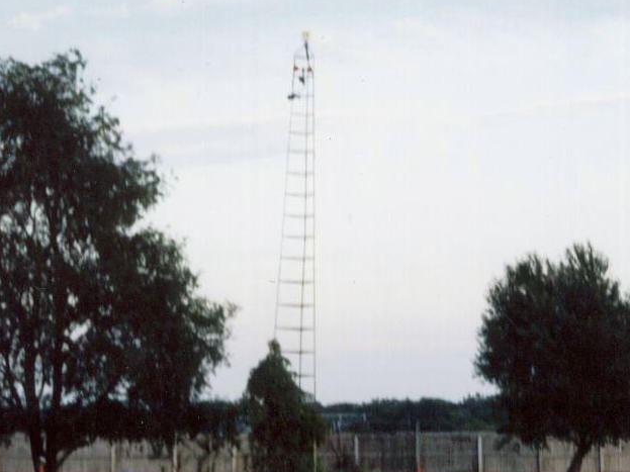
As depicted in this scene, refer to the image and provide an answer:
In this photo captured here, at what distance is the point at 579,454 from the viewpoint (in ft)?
154

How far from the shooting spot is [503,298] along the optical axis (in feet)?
158

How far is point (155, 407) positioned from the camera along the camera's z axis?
38.3 metres

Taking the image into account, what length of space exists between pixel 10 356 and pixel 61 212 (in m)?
4.03

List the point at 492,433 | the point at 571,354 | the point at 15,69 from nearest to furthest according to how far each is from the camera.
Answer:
the point at 15,69 → the point at 571,354 → the point at 492,433

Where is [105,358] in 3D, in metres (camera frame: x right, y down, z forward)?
(-5.51, 3.22, 37.53)

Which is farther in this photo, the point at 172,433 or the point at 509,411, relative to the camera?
the point at 509,411

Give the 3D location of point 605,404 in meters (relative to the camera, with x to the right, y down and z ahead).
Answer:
(9.29, 5.41, 45.91)

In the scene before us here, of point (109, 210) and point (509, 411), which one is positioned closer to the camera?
point (109, 210)

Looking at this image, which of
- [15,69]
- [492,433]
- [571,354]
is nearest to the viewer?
[15,69]

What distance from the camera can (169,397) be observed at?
38304 mm

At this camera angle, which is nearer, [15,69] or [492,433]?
[15,69]

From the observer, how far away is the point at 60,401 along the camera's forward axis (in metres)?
38.1

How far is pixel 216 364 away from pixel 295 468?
761cm

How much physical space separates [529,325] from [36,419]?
56.3 feet

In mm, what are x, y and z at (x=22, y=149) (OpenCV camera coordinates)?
(-7583, -2257, 36985)

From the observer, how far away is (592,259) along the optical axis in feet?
155

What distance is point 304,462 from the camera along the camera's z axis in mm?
32174

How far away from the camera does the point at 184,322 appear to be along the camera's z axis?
38.0 meters

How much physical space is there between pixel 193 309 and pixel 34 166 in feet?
18.9

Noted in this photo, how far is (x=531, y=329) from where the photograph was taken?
46608mm

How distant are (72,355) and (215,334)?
3.98 metres

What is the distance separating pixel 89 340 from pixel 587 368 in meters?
17.1
